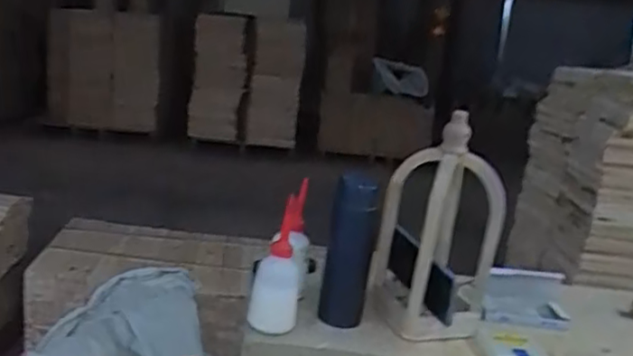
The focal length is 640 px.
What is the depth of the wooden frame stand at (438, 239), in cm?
90.1
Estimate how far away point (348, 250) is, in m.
0.888
